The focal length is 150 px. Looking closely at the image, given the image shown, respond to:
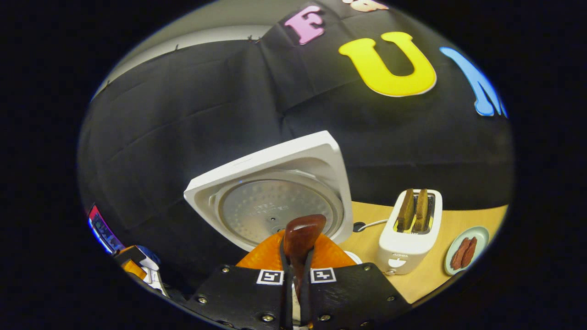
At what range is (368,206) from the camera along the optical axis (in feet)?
1.67

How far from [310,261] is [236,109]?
89.7 cm

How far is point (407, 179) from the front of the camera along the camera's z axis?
0.43 metres

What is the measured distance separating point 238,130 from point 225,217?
0.71 metres

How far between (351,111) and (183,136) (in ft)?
2.88

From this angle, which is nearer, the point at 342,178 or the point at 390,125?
the point at 342,178

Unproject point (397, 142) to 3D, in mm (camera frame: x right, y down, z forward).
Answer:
(346, -96, 402)

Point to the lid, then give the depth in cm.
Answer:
[270,192], 16.9 cm

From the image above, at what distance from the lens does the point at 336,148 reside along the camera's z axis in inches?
5.22

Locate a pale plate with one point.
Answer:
[477, 240]

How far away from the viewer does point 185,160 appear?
69.3cm

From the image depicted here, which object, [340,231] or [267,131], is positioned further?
[267,131]

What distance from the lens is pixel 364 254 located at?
0.31 meters

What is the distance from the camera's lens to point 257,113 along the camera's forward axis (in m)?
0.70

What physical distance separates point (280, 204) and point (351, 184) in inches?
18.75

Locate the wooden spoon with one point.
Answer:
(300, 238)

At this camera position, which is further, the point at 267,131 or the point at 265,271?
the point at 267,131

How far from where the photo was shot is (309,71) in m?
0.52

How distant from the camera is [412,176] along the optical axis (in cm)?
40.2

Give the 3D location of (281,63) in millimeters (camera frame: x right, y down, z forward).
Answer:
(-65, -599, 565)
